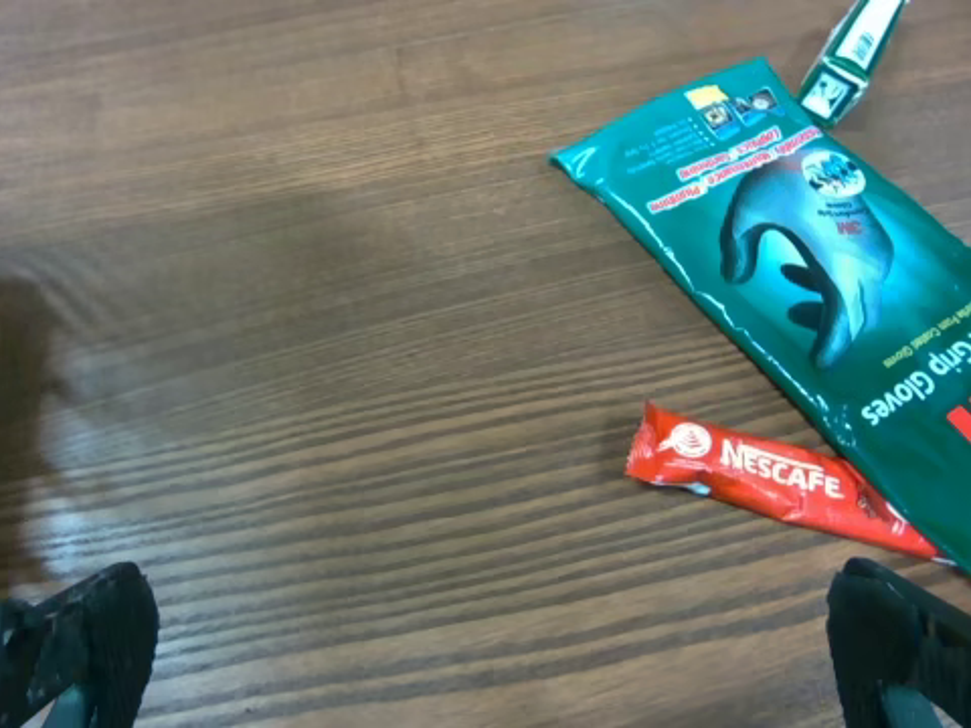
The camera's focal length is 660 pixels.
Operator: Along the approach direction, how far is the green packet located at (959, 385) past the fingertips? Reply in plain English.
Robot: 16.3 cm.
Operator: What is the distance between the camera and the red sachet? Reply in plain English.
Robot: About 24.4 cm from the camera.
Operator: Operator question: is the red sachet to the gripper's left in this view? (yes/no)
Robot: No
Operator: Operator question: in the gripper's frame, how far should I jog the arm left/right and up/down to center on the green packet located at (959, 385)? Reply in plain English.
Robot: The gripper should go 18.8 cm right and 5.1 cm down.
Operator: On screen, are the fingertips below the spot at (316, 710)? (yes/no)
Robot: No.
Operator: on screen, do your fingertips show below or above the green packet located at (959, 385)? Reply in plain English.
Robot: The fingertips appear below the green packet located at (959, 385) in the picture.
